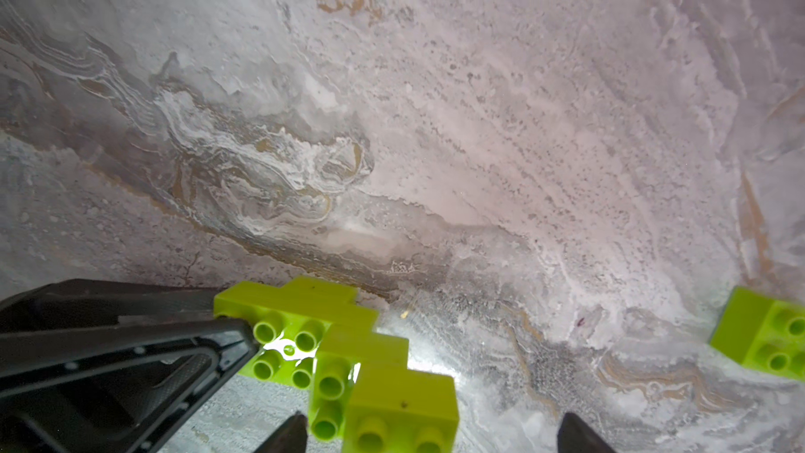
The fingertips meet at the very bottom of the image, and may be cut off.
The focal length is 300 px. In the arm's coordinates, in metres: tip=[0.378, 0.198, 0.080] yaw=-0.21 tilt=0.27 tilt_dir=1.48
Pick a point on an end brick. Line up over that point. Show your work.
End brick: at (399, 434)
Going straight down, the gripper lands at: (429, 432)
Gap right in the image: about -0.008 m
Gap up in the image: about 0.008 m
Image right, in the arm's axes = (cos(yaw), sin(yaw)) = (cos(-0.21), sin(-0.21)) = (0.978, -0.208)
Image up, in the arm's axes = (-sin(yaw), cos(yaw)) = (0.208, 0.978)
Move = gap right * image right + gap up * image up = -0.008 * (0.978, -0.208) + 0.008 * (0.208, 0.978) = (-0.006, 0.009) m
Target = tip + move = (0.378, 0.198) + (-0.006, 0.009) = (0.372, 0.207) m
Distance to move = sqrt((-0.006)^2 + 0.009^2) = 0.011 m
Lined up before moving (within 0.02 m)? 0.011 < 0.02, so yes
